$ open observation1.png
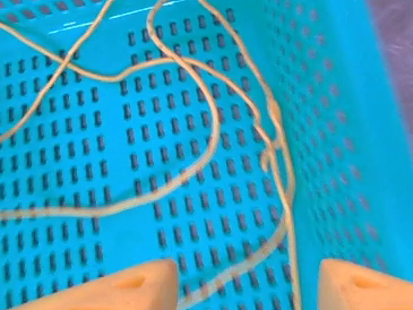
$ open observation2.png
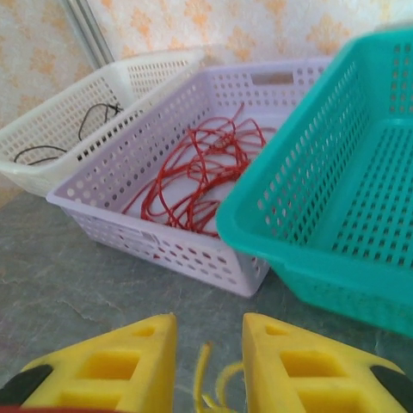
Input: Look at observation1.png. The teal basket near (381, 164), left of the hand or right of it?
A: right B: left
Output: A
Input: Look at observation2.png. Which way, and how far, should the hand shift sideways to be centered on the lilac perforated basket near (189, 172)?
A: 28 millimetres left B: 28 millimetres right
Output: A
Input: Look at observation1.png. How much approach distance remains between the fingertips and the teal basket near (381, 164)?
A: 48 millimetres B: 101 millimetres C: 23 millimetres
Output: A
